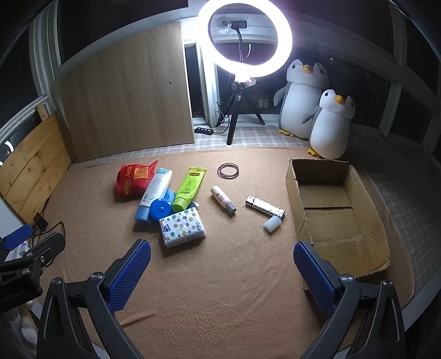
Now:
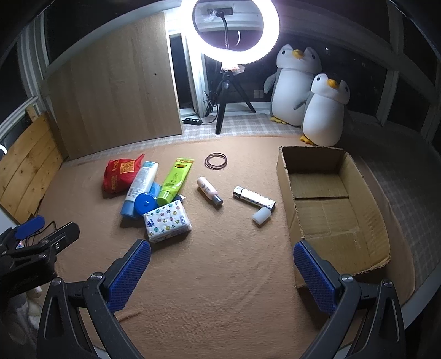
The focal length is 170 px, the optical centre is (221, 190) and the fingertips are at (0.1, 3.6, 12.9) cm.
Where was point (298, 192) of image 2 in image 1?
[305, 202]
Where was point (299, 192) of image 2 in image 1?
[306, 203]
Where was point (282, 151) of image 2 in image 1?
[292, 163]
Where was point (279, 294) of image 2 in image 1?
[288, 297]
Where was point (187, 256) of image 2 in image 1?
[201, 261]
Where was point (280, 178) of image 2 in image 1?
[289, 189]
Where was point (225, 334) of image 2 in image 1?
[237, 335]
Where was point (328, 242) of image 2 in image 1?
[332, 249]
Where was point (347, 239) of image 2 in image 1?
[350, 246]
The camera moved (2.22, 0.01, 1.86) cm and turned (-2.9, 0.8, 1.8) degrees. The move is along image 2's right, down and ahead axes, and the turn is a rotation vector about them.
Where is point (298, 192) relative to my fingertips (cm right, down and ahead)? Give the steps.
Match in image 1: (305, 202)
Lens distortion: small
With the camera's turn undone = (305, 202) rotated by (2.9, -0.8, -1.8) degrees = (302, 191)
Shift in x = 302 - 298 = 4 px, too small to triangulate
Depth ~ 31.9 cm
Right of the camera ~ 15.5 cm
Down from the camera ~ 0.3 cm
From the fingertips = (right, down, depth) - fingertips = (15.5, 0.3, 31.9) - (0.1, 3.6, 12.9) = (15.4, -3.3, 19.0) cm
Is that point where the fingertips would close? no
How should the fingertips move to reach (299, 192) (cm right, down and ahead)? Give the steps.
Match in image 1: (306, 203)
Lens distortion: small
With the camera's turn undone = (306, 203) rotated by (2.9, -0.8, -1.8) degrees = (303, 192)
Shift in x = 303 - 299 = 4 px, too small to triangulate
Depth ~ 31.7 cm
Right of the camera ~ 15.7 cm
Down from the camera ~ 0.5 cm
From the fingertips = (right, down, depth) - fingertips = (15.7, 0.5, 31.7) - (0.1, 3.6, 12.9) = (15.6, -3.1, 18.8) cm
Is that point where the fingertips would close? no
